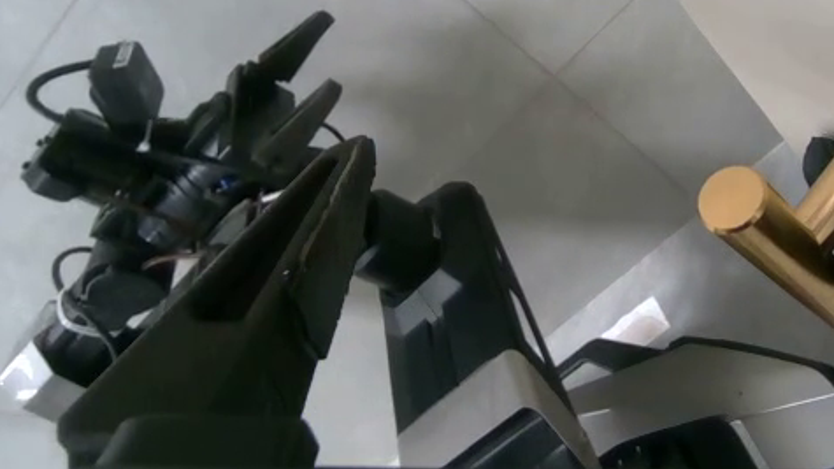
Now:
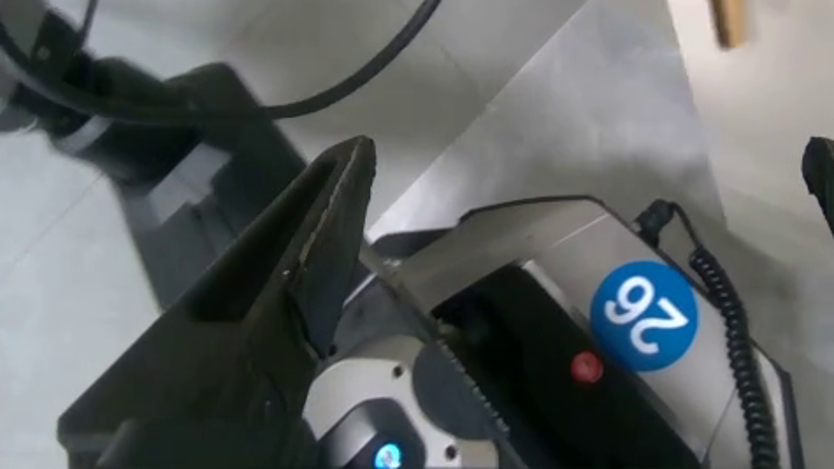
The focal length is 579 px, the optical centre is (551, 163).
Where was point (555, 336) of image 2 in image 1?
out of view
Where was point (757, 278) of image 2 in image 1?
out of view
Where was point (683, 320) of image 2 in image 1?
out of view
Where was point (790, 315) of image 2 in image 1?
out of view
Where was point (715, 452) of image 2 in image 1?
out of view
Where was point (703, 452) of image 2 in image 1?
out of view
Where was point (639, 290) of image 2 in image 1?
out of view
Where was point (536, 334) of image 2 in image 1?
out of view
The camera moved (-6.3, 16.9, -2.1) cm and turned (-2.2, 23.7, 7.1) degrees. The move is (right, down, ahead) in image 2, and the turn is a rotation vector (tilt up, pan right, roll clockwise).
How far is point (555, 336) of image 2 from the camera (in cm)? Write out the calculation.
Match in image 1: out of view, so can't triangulate
Depth: about 73.2 cm
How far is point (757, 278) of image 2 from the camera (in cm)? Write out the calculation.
Match in image 1: out of view, so can't triangulate
Depth: about 73.8 cm
